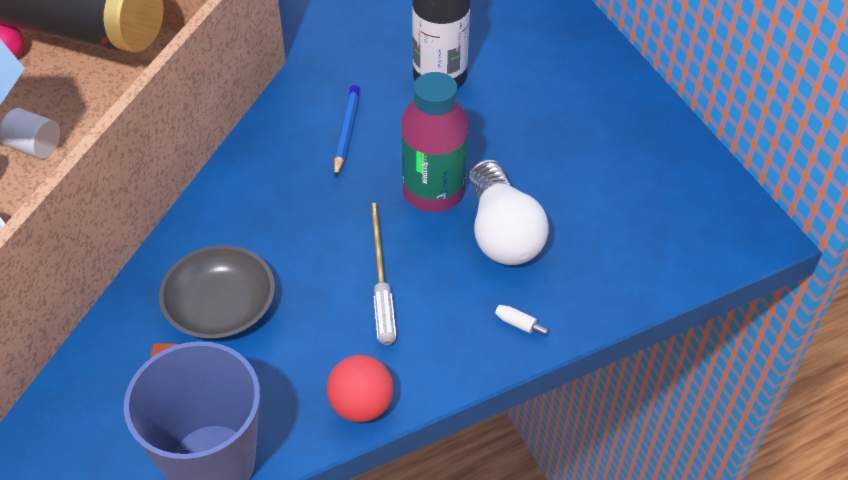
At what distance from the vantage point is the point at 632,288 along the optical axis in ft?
2.63

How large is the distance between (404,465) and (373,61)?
32.54 inches

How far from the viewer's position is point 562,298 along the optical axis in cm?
79.5

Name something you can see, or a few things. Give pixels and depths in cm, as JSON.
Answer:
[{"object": "cup", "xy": [196, 412], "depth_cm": 71.3}, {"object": "bulb", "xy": [506, 217], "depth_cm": 77.6}]

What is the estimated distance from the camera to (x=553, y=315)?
0.79 m

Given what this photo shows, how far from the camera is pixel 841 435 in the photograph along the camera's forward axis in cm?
165.7

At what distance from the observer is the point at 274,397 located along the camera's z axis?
0.74 meters

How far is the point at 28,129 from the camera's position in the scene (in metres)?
0.85

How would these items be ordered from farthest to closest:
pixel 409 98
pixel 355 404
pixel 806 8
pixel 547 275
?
pixel 409 98
pixel 547 275
pixel 806 8
pixel 355 404

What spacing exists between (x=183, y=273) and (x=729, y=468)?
584 millimetres

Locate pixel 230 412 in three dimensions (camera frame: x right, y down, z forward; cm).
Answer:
(-12.3, 11.0, 71.2)

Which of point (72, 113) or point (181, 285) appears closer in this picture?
point (181, 285)

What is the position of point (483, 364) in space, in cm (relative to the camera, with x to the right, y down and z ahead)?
(4.0, 8.4, 76.0)

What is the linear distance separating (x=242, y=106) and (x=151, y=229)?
0.440ft

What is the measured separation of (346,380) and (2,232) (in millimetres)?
227

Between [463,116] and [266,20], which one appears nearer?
[463,116]

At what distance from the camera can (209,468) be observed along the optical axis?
2.119 feet

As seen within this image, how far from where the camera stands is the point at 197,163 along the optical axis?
0.86 meters
